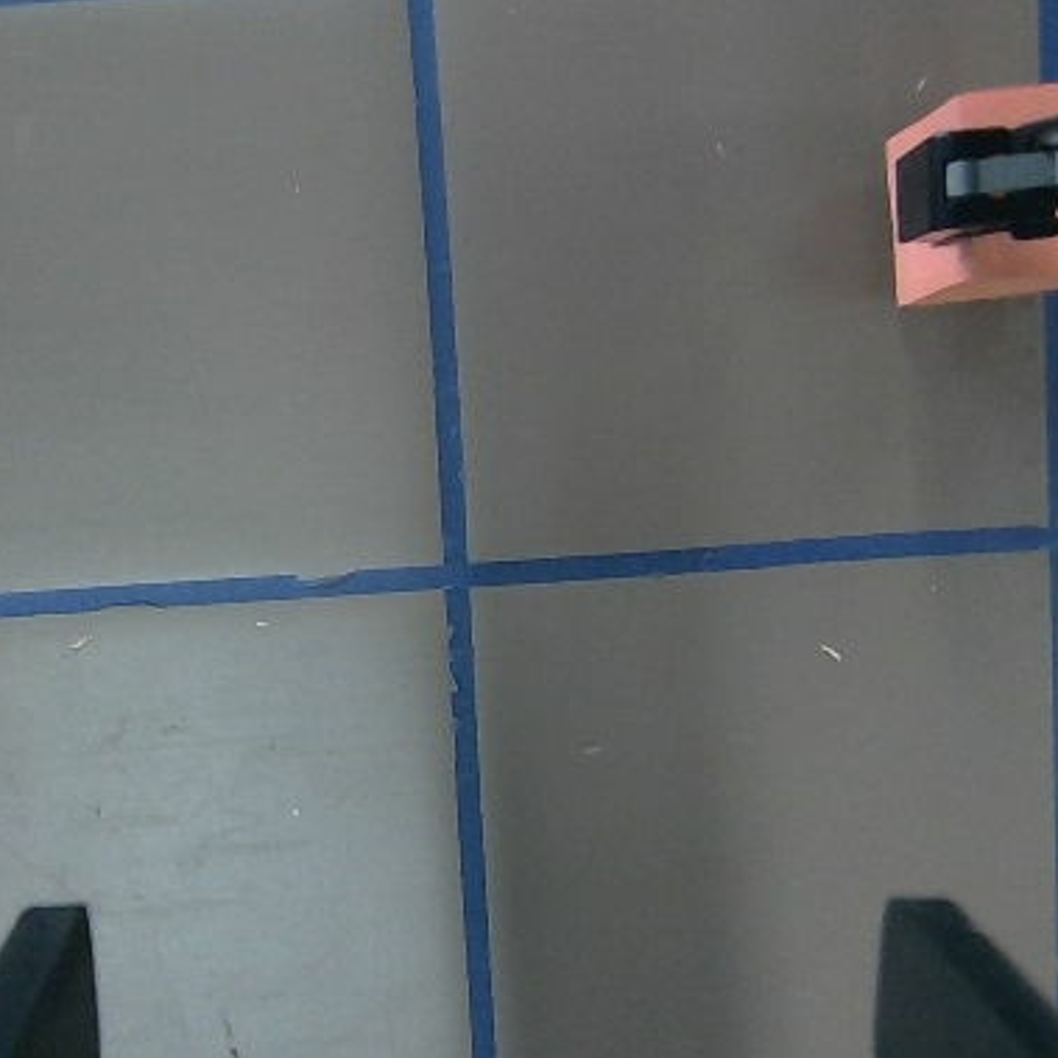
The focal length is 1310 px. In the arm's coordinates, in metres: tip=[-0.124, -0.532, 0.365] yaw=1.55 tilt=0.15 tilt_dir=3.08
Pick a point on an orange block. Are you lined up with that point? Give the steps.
Orange block: at (978, 266)
Where the gripper would land: (436, 656)
Offset right in the image ≈ 0.178 m
Offset up in the image ≈ 0.136 m
Image right, in the arm's axes = (cos(yaw), sin(yaw)) = (cos(1.55), sin(1.55)) = (0.021, 1.000)
Image up, in the arm's axes = (-sin(yaw), cos(yaw)) = (-1.000, 0.021)
Move = offset right × image right + offset up × image up = 0.178 × (0.021, 1.000) + 0.136 × (-1.000, 0.021) = (-0.132, 0.181) m
Goal = tip + move = (-0.124, -0.532) + (-0.132, 0.181) = (-0.256, -0.351) m
Distance to move = √((-0.132)² + 0.181²) = 0.224 m
Lined up (within 0.02 m)? 0.224 ≥ 0.02, so no
